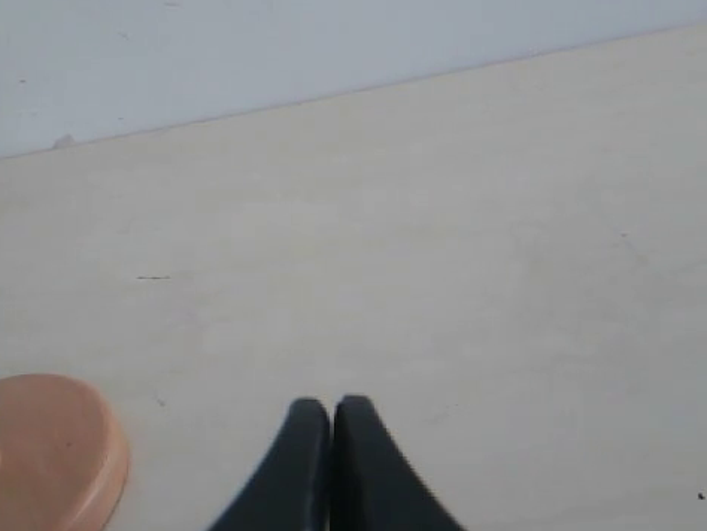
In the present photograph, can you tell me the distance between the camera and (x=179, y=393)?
381 mm

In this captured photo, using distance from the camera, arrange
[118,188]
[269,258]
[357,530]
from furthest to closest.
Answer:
[118,188]
[269,258]
[357,530]

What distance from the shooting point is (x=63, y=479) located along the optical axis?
1.058ft

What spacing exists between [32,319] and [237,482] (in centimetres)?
20.5

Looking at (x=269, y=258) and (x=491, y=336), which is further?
(x=269, y=258)

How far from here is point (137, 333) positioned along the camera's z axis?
428 millimetres

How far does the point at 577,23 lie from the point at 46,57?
1.505 ft

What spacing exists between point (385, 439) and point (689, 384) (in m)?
0.277

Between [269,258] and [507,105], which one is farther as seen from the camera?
[507,105]

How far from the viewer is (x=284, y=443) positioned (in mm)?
99

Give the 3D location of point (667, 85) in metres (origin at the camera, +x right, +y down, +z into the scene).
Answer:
(0.241, -0.138, 0.572)

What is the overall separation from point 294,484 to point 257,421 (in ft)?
0.907

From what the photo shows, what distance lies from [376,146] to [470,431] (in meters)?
0.294

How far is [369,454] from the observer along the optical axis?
3.80 inches

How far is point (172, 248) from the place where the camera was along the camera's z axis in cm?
49.8

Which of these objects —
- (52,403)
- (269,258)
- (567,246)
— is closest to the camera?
(52,403)

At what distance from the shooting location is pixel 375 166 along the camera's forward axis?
21.46 inches

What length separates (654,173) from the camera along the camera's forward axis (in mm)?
477

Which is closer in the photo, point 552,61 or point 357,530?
point 357,530

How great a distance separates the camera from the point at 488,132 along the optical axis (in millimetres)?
561

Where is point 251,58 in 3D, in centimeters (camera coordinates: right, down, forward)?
(-8.9, -18.0, 63.8)

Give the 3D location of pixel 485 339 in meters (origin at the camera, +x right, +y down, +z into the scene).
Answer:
(0.067, 0.038, 0.378)

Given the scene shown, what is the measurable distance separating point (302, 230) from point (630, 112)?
261mm
